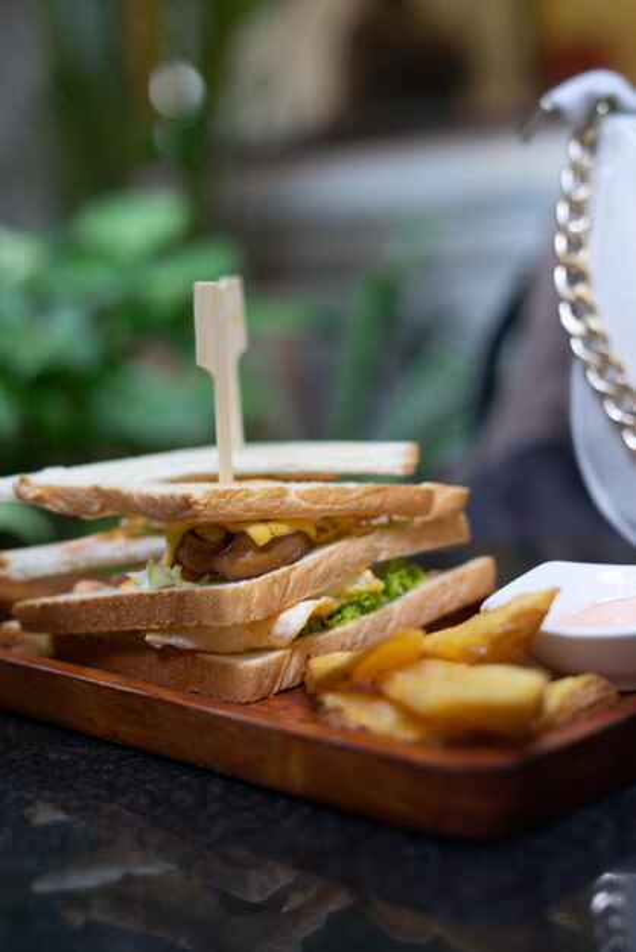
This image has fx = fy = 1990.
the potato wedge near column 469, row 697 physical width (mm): 16
